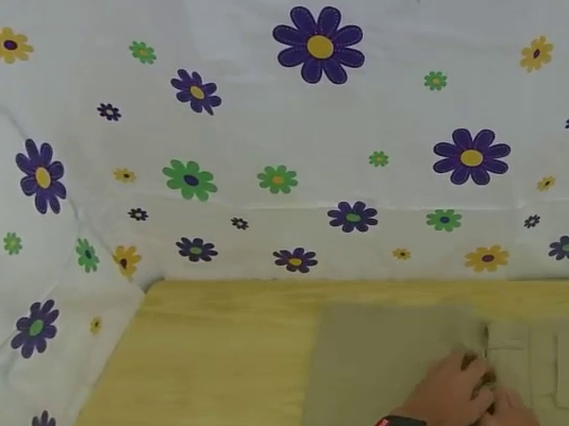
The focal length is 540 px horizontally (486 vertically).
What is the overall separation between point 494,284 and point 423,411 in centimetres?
31.6

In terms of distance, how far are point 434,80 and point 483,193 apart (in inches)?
7.70

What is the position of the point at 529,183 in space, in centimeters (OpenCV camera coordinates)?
(33.0, -4.7, 69.4)

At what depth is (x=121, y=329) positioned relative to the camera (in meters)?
0.903

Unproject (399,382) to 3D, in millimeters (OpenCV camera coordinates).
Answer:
(145, 249, 693)

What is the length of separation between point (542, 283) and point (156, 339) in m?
0.604

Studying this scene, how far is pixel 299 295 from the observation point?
2.941 ft

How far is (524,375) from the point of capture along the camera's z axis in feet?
2.133

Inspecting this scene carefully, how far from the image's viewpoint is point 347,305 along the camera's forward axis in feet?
2.719

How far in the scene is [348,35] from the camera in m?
0.609

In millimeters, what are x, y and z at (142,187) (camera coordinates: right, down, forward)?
(-191, -38, 861)

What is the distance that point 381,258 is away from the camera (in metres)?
0.856

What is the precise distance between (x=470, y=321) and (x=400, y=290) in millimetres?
137

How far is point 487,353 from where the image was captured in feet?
2.274

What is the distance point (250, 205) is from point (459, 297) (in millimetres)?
351

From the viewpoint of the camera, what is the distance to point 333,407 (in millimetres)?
682

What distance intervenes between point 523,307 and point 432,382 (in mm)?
235

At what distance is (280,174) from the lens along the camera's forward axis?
2.473 feet
